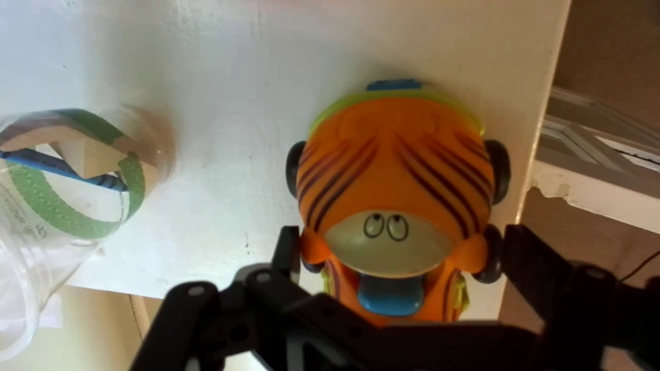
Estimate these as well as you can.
(1) distance from camera to the spot at pixel (569, 76), in cm? No need to be exact. Digits only.
Solution: 111
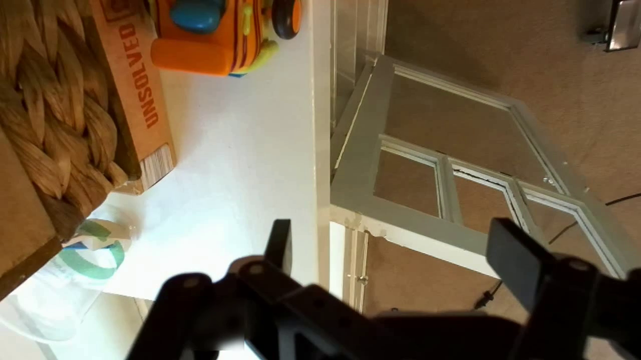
(2) distance from camera to the orange toy car @ (192, 55), in cm? No need to be exact. Digits only.
Solution: 21
